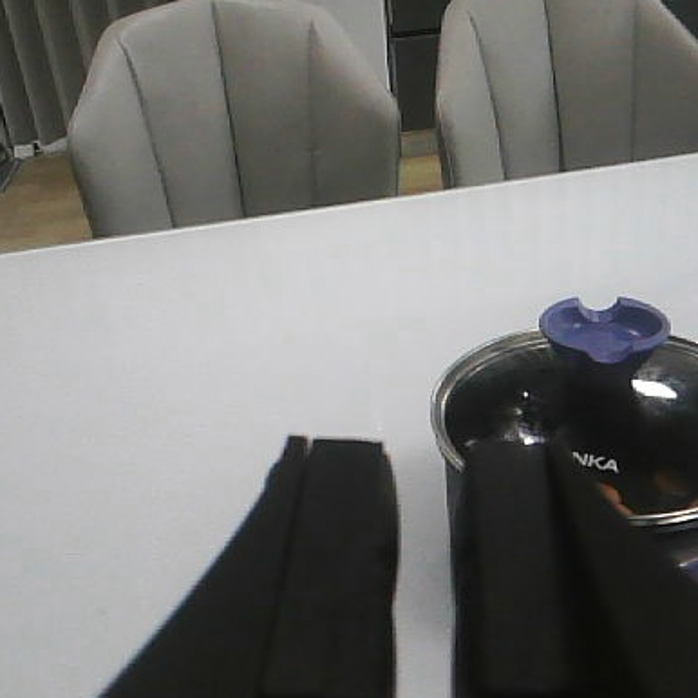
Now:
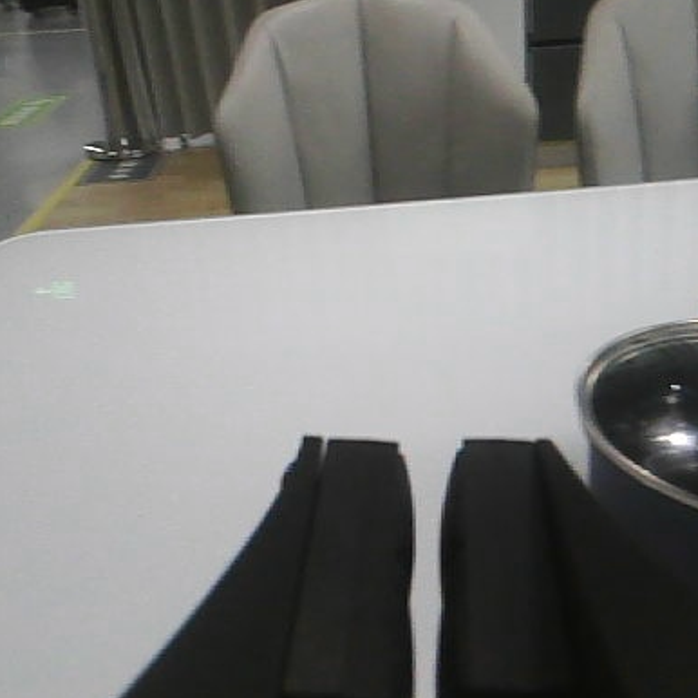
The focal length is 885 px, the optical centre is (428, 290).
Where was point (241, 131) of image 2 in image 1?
[97, 146]
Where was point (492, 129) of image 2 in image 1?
[356, 131]
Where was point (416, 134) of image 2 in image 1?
[281, 140]
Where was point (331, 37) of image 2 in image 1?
[187, 45]
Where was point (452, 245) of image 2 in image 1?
[320, 256]
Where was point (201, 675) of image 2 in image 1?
on the gripper
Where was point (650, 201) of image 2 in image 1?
[506, 201]
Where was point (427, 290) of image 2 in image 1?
[296, 305]
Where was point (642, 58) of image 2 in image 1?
[495, 56]
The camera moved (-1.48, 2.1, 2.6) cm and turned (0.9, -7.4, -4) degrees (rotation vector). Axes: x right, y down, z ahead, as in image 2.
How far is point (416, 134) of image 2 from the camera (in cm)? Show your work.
Same point in image 1: (281, 140)
Lens distortion: small
Corrected for the turn = (281, 140) rotated by (-0.9, 7.4, 4) degrees = (407, 150)
Parallax in y = 150 - 134 = 16 px
Pixels from centre = 150 - 290 = -140 px
Depth = (focal length × move down - pixels from centre × move ahead) / parallax = (885 × 2.1 - (-140) × 2.6) / 16 = (1858.5 - (-364)) / 16 = 2222.5 / 16 = 138.9 cm
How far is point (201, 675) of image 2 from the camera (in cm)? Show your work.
Same point in image 1: it moves with the camera, so can't triangulate
Depth ≈ 6.7 cm
